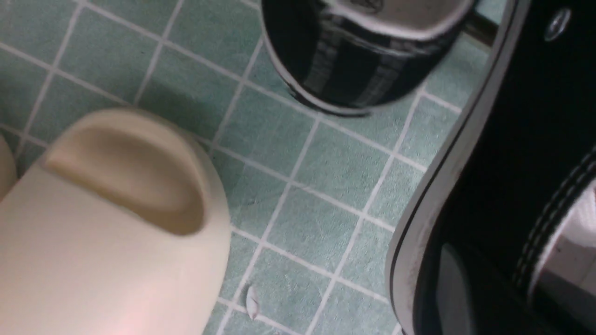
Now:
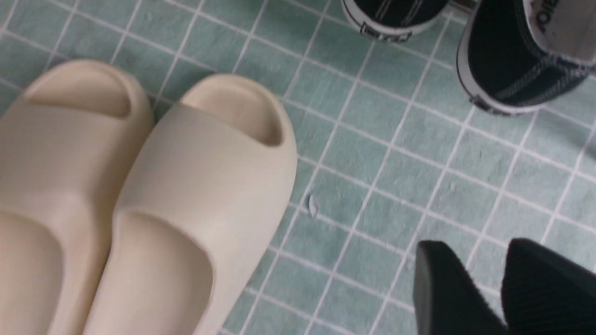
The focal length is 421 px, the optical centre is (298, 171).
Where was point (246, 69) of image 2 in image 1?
[156, 96]
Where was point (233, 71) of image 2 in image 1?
[137, 100]
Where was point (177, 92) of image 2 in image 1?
[53, 129]
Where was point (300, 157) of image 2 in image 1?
[235, 231]
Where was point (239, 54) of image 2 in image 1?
[145, 71]
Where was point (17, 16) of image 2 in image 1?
out of view
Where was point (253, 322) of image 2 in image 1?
out of view
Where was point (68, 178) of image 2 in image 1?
out of view
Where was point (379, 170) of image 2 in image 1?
[346, 252]
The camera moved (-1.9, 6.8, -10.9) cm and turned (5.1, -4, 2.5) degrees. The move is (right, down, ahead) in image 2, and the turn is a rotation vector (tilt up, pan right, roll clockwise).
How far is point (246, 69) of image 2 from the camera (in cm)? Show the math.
In image 1: (156, 96)
Lens distortion: small
Corrected for the turn = (156, 96) rotated by (-5.1, 4, -2.5) degrees = (187, 141)
Parallax in y = 141 − 69 = 72 px
Pixels from centre = 141 − 171 = -30 px
Depth = (focal length × move down − pixels from centre × move ahead) ÷ parallax = (421 × 6.8 − (-30) × (-10.9)) ÷ 72 = (2862.8 − 327) ÷ 72 = 2535.8 ÷ 72 = 35.2 cm
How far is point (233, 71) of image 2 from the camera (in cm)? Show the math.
In image 1: (137, 100)
Lens distortion: small
Corrected for the turn = (137, 100) rotated by (-5.1, 4, -2.5) degrees = (169, 145)
Parallax in y = 145 − 71 = 74 px
Pixels from centre = 145 − 171 = -26 px
Depth = (focal length × move down − pixels from centre × move ahead) ÷ parallax = (421 × 6.8 − (-26) × (-10.9)) ÷ 74 = (2862.8 − 283.4) ÷ 74 = 2579.4 ÷ 74 = 34.9 cm
